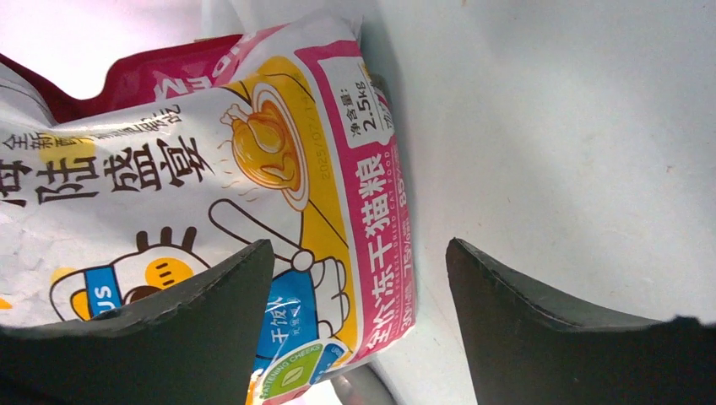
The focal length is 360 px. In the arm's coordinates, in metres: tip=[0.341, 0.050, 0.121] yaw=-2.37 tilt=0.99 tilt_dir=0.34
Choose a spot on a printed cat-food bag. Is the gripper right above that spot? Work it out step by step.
Printed cat-food bag: at (162, 172)
Going straight down, the gripper lands at: (512, 179)
Offset right in the picture ≈ -0.084 m
Offset up in the picture ≈ 0.017 m
Picture right, in the arm's axes = (cos(yaw), sin(yaw)) = (cos(-2.37), sin(-2.37)) = (-0.717, -0.697)
Picture up, in the arm's axes = (-sin(yaw), cos(yaw)) = (0.697, -0.717)
Move = offset right · picture right + offset up · picture up = -0.084 · (-0.717, -0.697) + 0.017 · (0.697, -0.717) = (0.072, 0.046) m
Goal = tip + move = (0.341, 0.050) + (0.072, 0.046) = (0.413, 0.096) m
Distance to move = √(0.072² + 0.046²) = 0.085 m
Lined up (within 0.02 m)? 0.085 ≥ 0.02, so no
